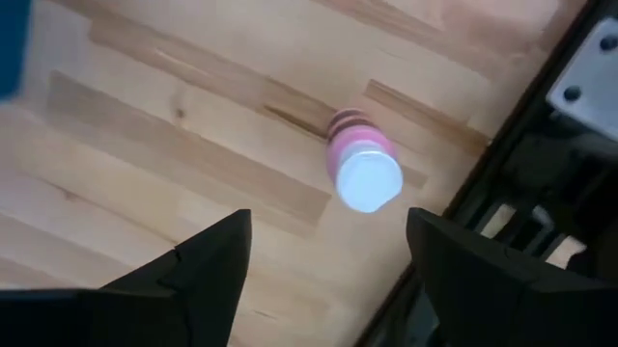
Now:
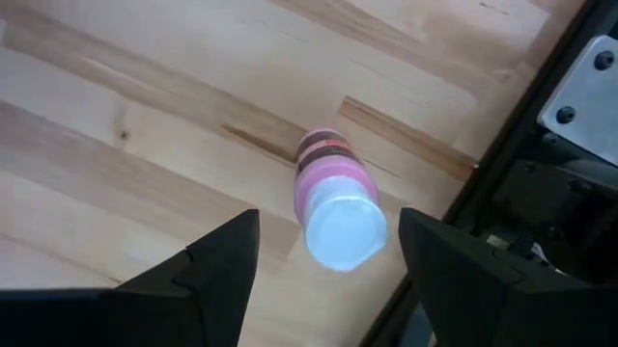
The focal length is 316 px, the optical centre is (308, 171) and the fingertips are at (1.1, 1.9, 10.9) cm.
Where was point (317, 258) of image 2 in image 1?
[348, 204]
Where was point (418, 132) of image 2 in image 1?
[436, 112]
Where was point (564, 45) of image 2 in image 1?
[575, 30]
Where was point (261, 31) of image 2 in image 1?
[299, 25]
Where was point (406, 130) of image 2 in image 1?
[425, 110]
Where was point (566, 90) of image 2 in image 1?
[572, 70]
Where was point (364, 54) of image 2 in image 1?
[388, 42]
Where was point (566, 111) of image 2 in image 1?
[573, 90]
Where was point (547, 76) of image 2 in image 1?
[559, 58]
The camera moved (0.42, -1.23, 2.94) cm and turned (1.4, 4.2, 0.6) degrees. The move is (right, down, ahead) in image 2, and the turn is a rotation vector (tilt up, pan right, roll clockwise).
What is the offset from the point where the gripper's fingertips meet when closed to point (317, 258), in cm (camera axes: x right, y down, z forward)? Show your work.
Same point in image 1: (348, 204)
Lens distortion: small
With the camera's turn undone = (348, 204) rotated by (-1.4, -4.2, -0.6) degrees = (325, 211)
Disparity in y = 211 - 258 = -47 px
Pixels from centre = 211 - 171 = 40 px
Depth = (focal length * move down - pixels from centre * move ahead) / disparity = (316 * (-1.23) - 40 * 2.94) / (-47) = (-388.68 - 117.6) / (-47) = -506.28 / (-47) = 10.8 cm
Right of the camera = (x - centre x) * depth / focal length = (317 - 308) * 10.8 / 316 = 0.3 cm
Down from the camera = (y - centre y) * depth / focal length = (258 - 171) * 10.8 / 316 = 3.0 cm
From the fingertips = (right, down, depth) - fingertips = (0.3, 3.0, 10.8) - (1.1, 1.9, 10.9) = (-0.8, 1.1, -0.1) cm
Would the fingertips close on that exact spot? maybe
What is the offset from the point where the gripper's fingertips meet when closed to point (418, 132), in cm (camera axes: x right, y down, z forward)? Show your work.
Same point in image 1: (436, 112)
Lens distortion: small
With the camera's turn undone = (436, 112) rotated by (-1.4, -4.2, -0.6) degrees = (409, 120)
Disparity in y = 120 - 132 = -12 px
Pixels from centre = 120 - 171 = -51 px
Depth = (focal length * move down - pixels from centre * move ahead) / disparity = (316 * (-1.23) - (-51) * 2.94) / (-12) = (-388.68 - (-149.94)) / (-12) = -238.74 / (-12) = 19.9 cm
Right of the camera = (x - centre x) * depth / focal length = (418 - 308) * 19.9 / 316 = 6.9 cm
Down from the camera = (y - centre y) * depth / focal length = (132 - 171) * 19.9 / 316 = -2.5 cm
From the fingertips = (right, down, depth) - fingertips = (6.9, -2.5, 19.9) - (1.1, 1.9, 10.9) = (5.8, -4.4, 9.0) cm
Would the fingertips close on that exact spot? no
